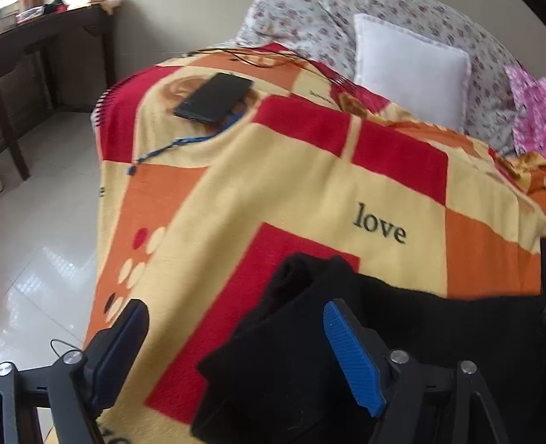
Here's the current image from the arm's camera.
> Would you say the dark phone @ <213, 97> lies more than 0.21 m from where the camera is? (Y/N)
Y
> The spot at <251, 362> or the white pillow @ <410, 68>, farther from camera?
the white pillow @ <410, 68>
